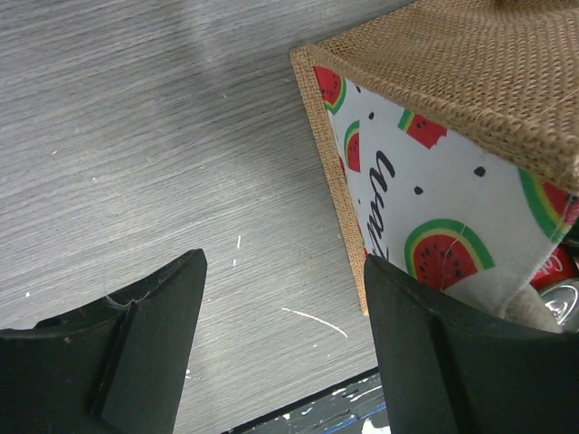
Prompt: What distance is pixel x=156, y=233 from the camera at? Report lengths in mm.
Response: Close to 219 mm.

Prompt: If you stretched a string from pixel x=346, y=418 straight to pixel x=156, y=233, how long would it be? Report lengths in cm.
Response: They're about 30.8 cm apart.

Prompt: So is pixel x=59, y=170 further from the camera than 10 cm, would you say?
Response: yes

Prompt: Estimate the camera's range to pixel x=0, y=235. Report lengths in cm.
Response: Estimated at 19.3 cm.

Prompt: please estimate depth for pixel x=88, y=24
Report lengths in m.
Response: Depth: 0.159 m.

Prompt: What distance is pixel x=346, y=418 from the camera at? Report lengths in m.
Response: 0.389 m.

